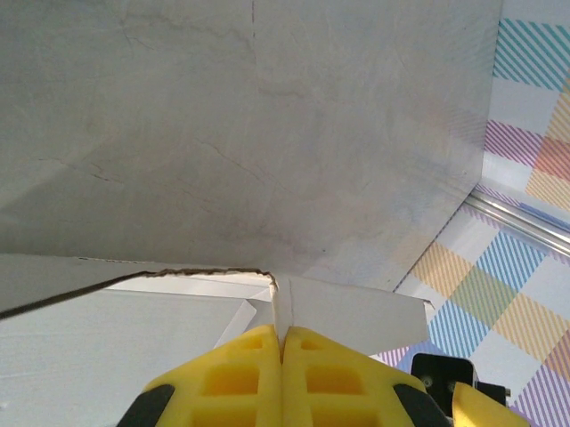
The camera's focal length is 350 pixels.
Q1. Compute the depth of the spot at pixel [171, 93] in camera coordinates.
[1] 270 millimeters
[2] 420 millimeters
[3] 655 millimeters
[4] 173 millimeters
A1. [4]

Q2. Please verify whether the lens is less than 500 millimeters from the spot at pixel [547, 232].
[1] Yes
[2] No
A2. [2]

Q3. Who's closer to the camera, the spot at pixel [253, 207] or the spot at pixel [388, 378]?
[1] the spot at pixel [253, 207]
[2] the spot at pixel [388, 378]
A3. [2]

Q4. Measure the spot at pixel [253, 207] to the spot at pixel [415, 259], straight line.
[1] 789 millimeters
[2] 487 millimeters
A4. [2]

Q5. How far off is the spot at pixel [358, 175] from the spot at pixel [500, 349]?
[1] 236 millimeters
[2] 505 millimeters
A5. [2]

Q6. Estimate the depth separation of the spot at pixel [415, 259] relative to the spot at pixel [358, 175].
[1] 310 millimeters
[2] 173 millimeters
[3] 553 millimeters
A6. [1]

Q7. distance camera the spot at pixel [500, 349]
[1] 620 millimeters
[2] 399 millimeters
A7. [1]

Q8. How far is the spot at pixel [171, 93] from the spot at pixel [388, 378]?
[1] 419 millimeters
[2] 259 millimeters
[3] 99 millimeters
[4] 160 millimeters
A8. [4]

